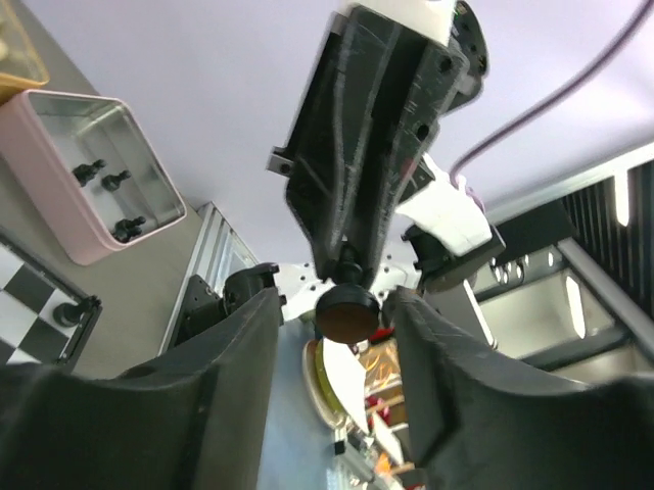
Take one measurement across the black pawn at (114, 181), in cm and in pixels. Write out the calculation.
Physical size ≈ 3.4 cm
Opposite edges: (102, 186), (128, 177)
Apparent size = sqrt((128 - 102)^2 + (186 - 177)^2) = 28 px
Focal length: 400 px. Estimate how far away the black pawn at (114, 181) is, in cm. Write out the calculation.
Distance = focal length * physical size / apparent size = 400 * 3.4 / 28 = 48.6 cm
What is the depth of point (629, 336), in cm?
380.3
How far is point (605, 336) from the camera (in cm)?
395.6
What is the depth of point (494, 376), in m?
0.068
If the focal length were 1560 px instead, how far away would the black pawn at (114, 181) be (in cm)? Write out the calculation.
Distance = focal length * physical size / apparent size = 1560 * 3.4 / 28 = 189.4 cm
